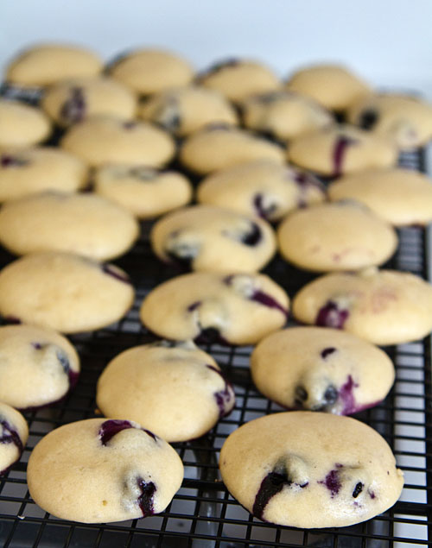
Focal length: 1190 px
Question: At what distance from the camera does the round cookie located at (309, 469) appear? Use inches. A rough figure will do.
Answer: 17 in.

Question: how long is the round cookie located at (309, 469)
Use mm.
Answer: 67 mm.

